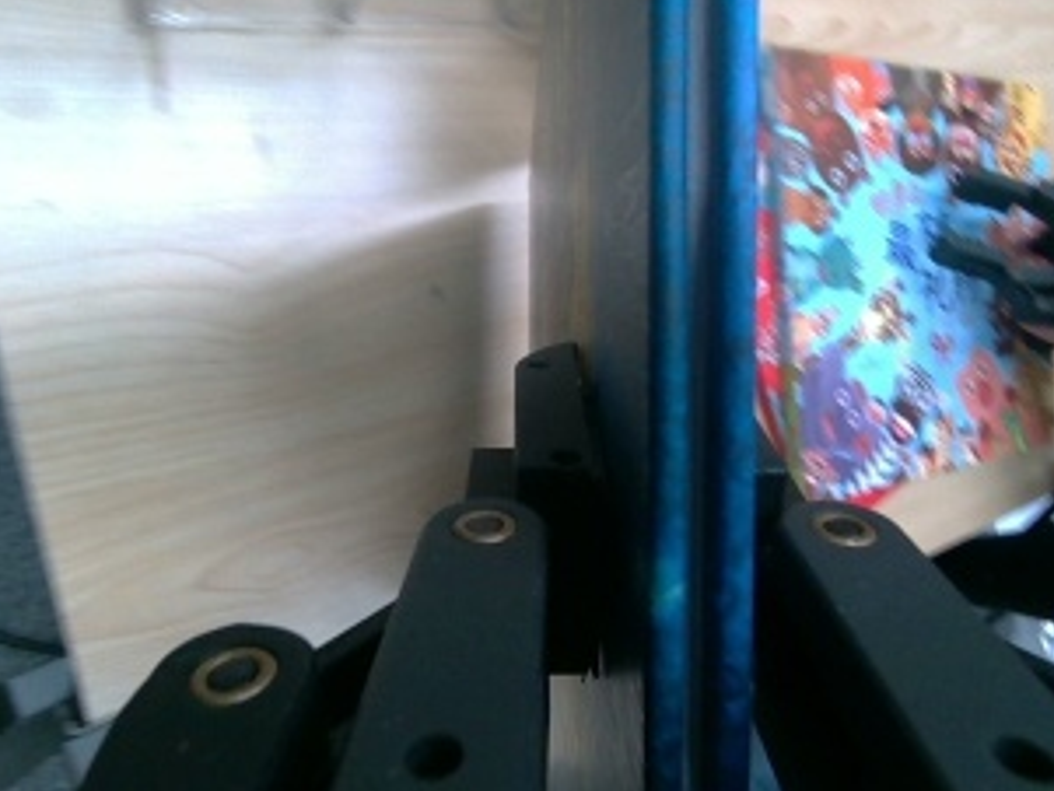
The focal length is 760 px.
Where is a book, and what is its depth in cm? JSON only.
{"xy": [908, 383], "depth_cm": 47.0}
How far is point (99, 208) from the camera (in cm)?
28.2
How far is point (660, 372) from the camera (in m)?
0.066
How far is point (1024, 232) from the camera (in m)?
0.486
